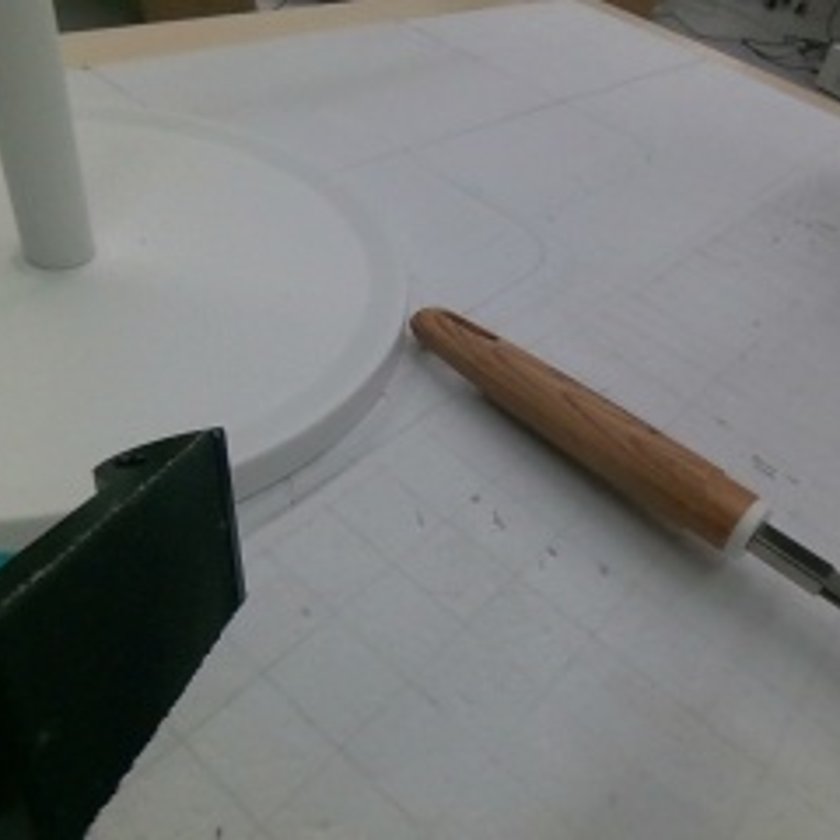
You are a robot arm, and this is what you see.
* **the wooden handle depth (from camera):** 8 inches
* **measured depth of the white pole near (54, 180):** 8 inches
